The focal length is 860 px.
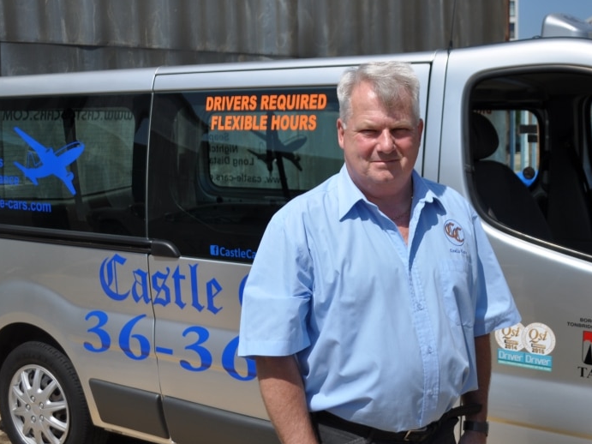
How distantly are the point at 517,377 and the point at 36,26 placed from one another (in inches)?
213

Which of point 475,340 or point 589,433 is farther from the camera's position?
point 589,433

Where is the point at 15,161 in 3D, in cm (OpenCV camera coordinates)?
(-145, -31, 455)

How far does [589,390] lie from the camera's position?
9.43 ft

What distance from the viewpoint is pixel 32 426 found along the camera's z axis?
464 cm

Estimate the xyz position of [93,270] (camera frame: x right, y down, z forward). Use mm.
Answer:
(-958, 230, 4142)

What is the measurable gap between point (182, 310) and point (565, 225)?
1.83 m

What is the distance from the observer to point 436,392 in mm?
2094

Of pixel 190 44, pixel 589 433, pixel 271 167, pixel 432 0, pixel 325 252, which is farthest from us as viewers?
pixel 432 0

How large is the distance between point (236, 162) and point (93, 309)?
3.54 feet

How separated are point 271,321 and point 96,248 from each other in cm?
227

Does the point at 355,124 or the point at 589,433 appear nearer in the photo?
the point at 355,124

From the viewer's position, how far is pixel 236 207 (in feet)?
12.1

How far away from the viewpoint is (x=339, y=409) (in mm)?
2101

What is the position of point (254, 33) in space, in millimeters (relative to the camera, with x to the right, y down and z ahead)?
(-395, -1812, 8314)

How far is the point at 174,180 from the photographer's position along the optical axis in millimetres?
3883

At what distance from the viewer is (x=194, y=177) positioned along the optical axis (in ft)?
12.6

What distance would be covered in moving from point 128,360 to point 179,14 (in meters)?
4.57

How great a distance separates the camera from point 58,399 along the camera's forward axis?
455 cm

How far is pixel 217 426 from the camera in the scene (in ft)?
12.5

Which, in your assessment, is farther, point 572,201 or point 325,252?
point 572,201

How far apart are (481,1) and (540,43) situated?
7.21 metres

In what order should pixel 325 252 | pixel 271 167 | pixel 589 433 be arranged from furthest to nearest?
pixel 271 167
pixel 589 433
pixel 325 252
